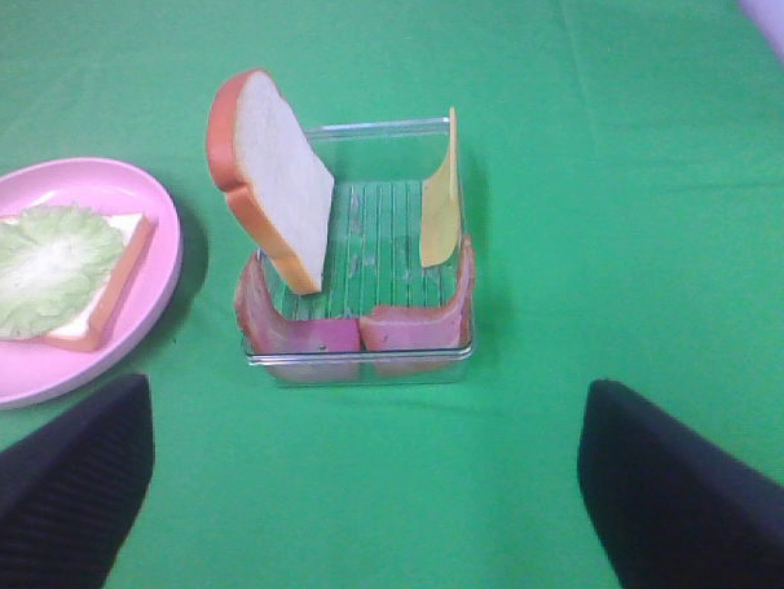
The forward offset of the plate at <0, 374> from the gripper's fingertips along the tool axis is 0.274 metres.
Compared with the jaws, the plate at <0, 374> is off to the left.
